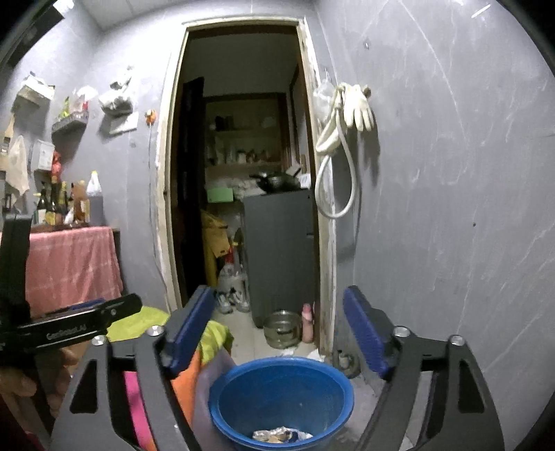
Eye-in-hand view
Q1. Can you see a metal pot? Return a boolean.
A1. true

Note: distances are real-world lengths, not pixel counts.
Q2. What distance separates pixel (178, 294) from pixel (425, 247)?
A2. That's roughly 96.8 cm.

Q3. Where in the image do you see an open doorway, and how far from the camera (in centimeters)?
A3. (243, 173), 207.4 cm

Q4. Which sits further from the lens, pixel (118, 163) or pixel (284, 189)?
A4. The farther one is pixel (284, 189).

